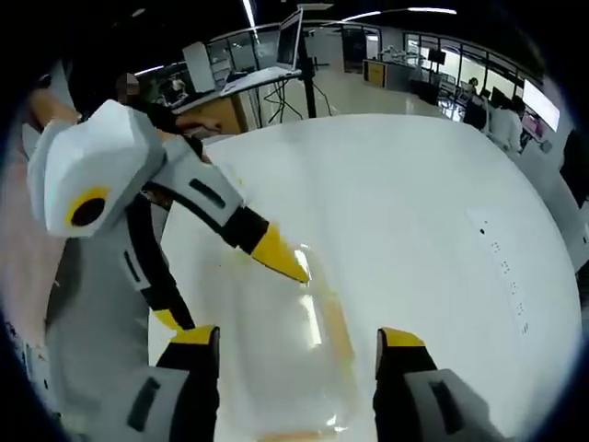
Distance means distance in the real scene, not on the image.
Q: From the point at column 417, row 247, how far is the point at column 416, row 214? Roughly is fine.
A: About 6 cm apart.
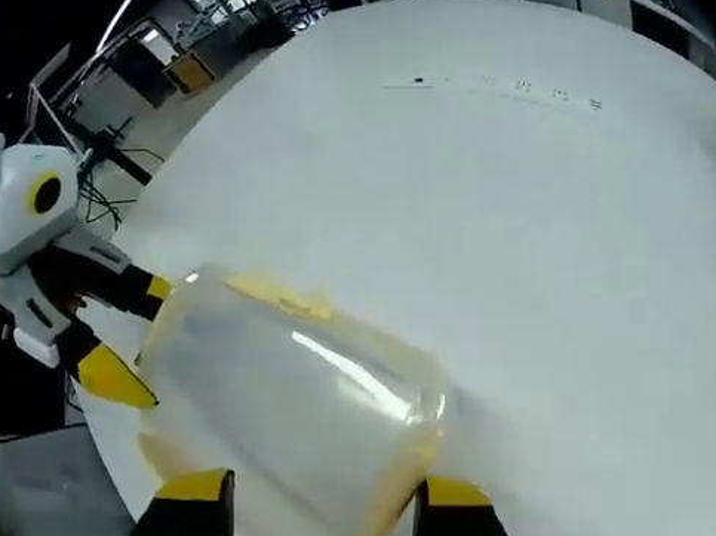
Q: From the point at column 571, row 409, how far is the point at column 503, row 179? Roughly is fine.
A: About 17 cm apart.
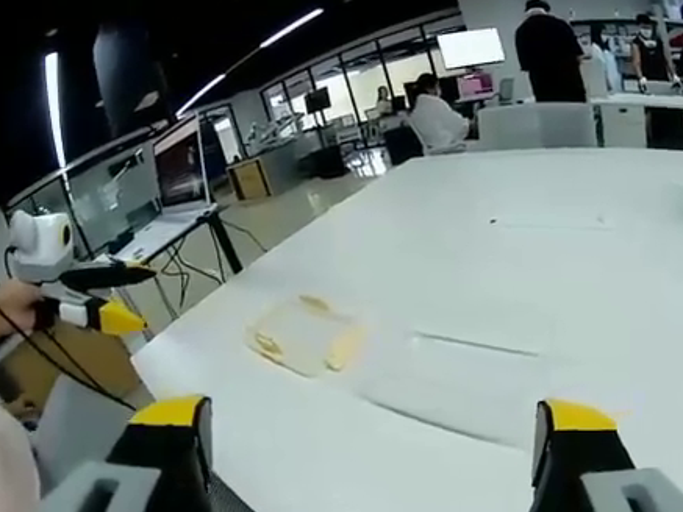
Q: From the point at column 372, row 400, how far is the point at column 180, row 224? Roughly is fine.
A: About 67 cm apart.
